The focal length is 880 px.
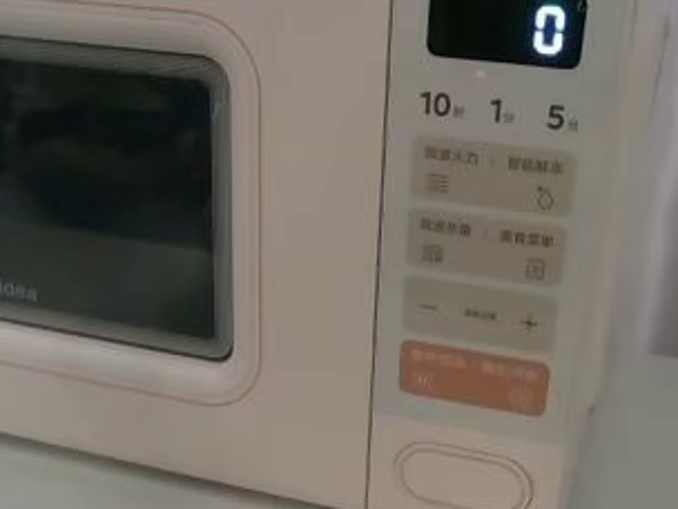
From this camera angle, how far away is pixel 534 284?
0.32m

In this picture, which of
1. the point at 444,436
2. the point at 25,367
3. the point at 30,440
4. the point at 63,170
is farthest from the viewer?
the point at 30,440

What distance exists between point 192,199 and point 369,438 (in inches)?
4.74

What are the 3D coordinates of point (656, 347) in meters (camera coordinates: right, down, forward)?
(0.250, 0.072, 0.665)

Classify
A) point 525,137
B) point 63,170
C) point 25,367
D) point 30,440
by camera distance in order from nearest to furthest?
point 525,137, point 63,170, point 25,367, point 30,440

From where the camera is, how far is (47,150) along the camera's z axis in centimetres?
38.3

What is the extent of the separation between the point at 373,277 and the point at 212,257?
0.233 ft

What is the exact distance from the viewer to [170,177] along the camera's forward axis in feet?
1.20

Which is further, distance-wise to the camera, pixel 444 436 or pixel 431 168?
pixel 444 436

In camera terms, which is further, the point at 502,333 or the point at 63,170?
the point at 63,170

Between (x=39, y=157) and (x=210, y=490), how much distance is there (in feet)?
0.54

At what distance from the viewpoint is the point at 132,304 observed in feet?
1.28

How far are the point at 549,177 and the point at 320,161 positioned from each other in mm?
86

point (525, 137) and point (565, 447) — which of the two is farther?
point (565, 447)

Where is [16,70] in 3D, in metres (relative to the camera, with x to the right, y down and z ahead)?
(-0.128, -0.073, 0.373)

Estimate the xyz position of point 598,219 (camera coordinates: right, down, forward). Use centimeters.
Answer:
(9.2, -1.2, 30.5)

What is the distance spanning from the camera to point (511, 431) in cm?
33.6

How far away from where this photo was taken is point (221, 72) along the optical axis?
340 mm

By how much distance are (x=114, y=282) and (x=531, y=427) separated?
0.619 ft

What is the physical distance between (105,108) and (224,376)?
11.8 cm

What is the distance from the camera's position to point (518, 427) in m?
0.34

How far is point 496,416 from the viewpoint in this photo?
33.7 centimetres

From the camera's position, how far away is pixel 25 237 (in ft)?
1.32
